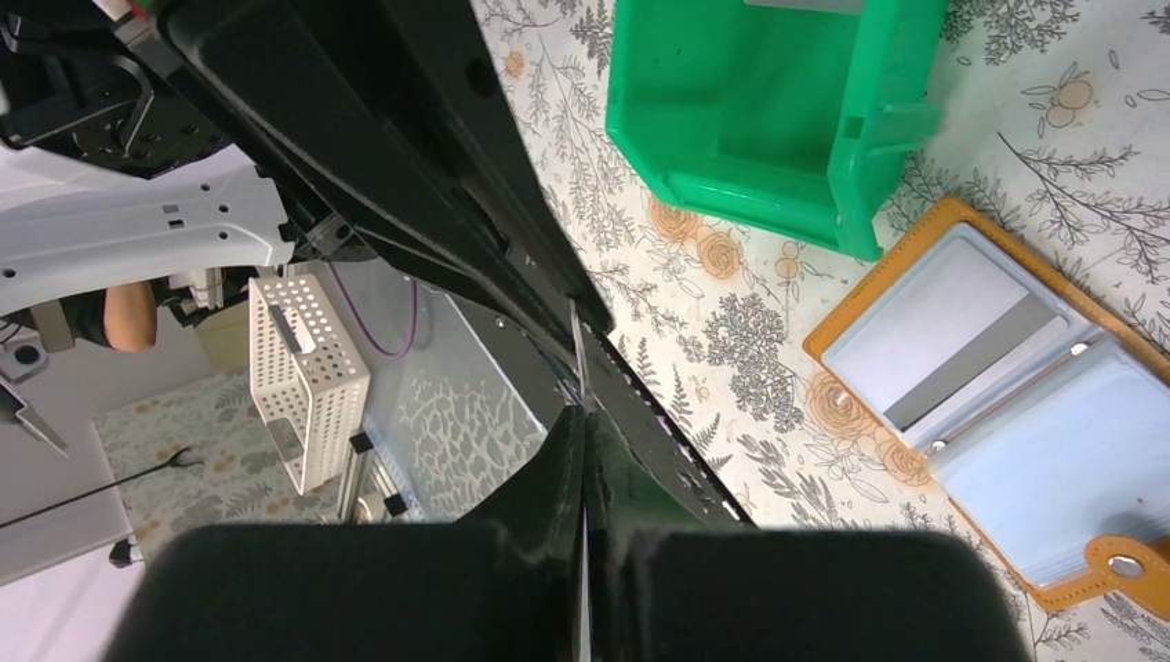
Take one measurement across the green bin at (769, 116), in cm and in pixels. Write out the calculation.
Actual size ≈ 13.4 cm
Edges: (608, 109), (933, 132)
Size in the image = sqrt((933 - 608)^2 + (132 - 109)^2) = 326 px
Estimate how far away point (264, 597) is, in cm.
3.1
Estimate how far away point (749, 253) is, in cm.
33.2
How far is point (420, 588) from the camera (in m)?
0.03
